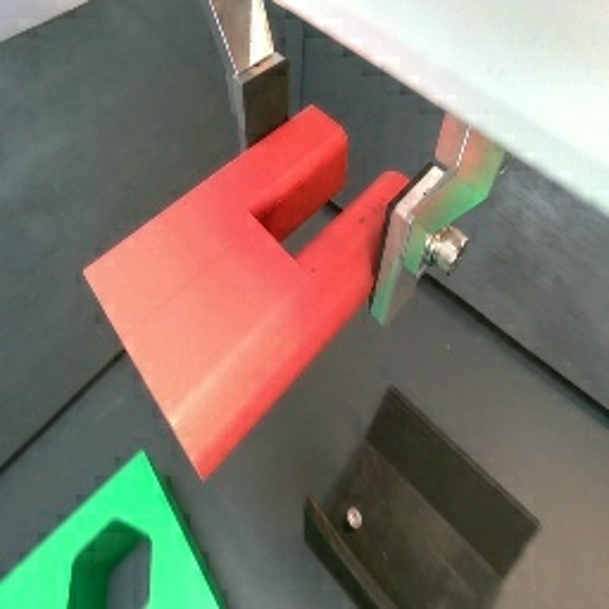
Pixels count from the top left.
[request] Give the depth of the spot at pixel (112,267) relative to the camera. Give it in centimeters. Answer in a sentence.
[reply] The spot at pixel (112,267) appears at a camera distance of 12.3 cm.
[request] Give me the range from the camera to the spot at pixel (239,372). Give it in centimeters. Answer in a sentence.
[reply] From the lens, the spot at pixel (239,372) is about 10.9 cm away.
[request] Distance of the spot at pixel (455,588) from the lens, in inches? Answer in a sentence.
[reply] The camera sees the spot at pixel (455,588) at a depth of 10.0 in.
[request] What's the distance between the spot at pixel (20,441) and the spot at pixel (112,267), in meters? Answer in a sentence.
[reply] The estimated distance from the spot at pixel (112,267) to the spot at pixel (20,441) is 0.266 m.
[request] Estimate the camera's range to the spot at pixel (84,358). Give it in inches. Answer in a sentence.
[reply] Measured from the camera, the spot at pixel (84,358) is 13.0 in away.
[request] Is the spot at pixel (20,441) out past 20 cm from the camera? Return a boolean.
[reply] True
